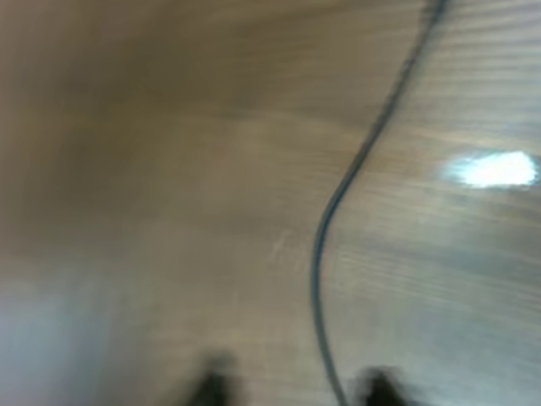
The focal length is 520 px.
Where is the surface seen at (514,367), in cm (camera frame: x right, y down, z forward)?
(14.5, 9.7, 29.3)

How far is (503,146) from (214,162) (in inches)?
7.92

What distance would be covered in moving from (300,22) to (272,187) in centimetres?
11.3

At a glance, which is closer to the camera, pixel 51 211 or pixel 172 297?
pixel 172 297

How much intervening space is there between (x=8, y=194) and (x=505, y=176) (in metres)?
0.439

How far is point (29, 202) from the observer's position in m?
0.490

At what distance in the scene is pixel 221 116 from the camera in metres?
0.380

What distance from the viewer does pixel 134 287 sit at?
1.431 feet

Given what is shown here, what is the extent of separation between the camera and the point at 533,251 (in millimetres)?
283

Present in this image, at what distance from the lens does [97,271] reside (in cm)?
45.5

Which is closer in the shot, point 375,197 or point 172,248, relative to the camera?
point 375,197

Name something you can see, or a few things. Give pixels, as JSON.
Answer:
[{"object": "cable", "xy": [321, 238]}]

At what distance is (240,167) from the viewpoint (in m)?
0.376

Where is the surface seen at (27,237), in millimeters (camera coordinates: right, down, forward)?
(-224, 32, 495)

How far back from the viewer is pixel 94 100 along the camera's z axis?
0.441 metres

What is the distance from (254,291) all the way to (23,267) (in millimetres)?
254

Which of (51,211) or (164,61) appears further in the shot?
(51,211)

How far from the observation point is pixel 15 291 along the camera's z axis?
20.12 inches
